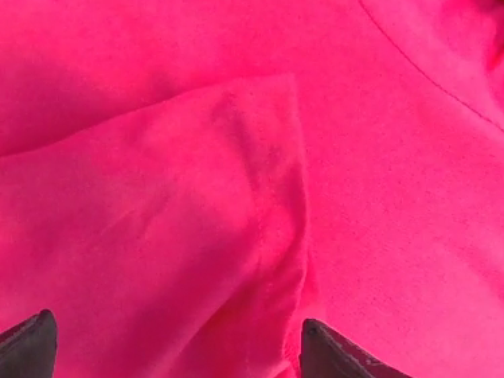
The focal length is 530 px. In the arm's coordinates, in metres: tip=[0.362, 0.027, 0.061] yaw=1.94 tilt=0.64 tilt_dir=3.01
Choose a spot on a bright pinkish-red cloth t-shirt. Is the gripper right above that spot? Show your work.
Bright pinkish-red cloth t-shirt: pixel (188, 147)
Where the gripper would land: (138, 274)
Error right in the picture ≈ 0.019 m
Error up in the picture ≈ 0.045 m
Picture right, in the arm's axes = (cos(yaw), sin(yaw)) = (cos(1.94), sin(1.94)) = (-0.361, 0.933)
Picture up, in the arm's axes = (-sin(yaw), cos(yaw)) = (-0.933, -0.361)
Move = error right * picture right + error up * picture up = 0.019 * (-0.361, 0.933) + 0.045 * (-0.933, -0.361) = (-0.049, 0.001) m
Target = tip + move = (0.362, 0.027) + (-0.049, 0.001) = (0.313, 0.028) m
Length of the move = sqrt((-0.049)^2 + 0.001^2) = 0.049 m
Lined up (within 0.02 m)? 0.049 >= 0.02, so no
